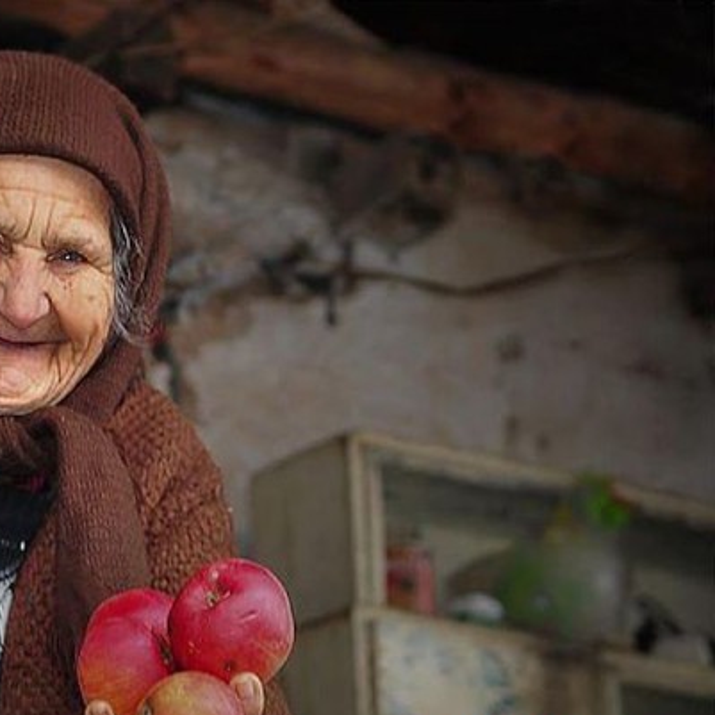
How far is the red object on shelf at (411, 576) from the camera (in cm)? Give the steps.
Edge pixels: (411, 545), (411, 612)
True size ~ 11.2 cm
Size in pixels = 612 - 545 = 67 px
Focal length ~ 2500 px
Distance from the camera = focal length * true size / size in pixels = 2500 * 11.2 / 67 = 417.9 cm
